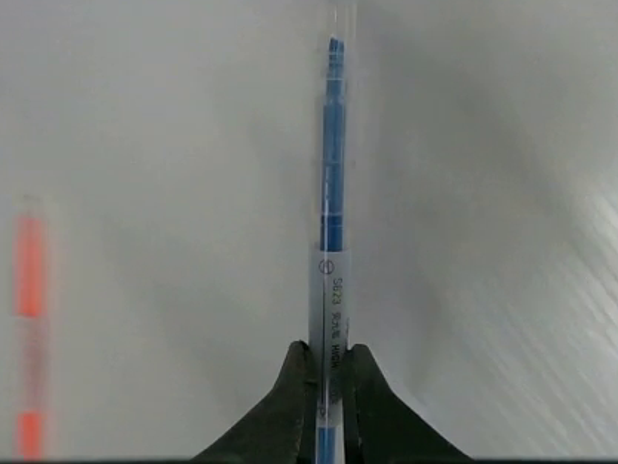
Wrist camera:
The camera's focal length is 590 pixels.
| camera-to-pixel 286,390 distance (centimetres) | 10.8 |
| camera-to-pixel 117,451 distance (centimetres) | 28.7 |
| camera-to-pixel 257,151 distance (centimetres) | 24.8 |
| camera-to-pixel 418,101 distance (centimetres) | 22.2 |
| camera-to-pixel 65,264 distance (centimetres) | 29.0 |
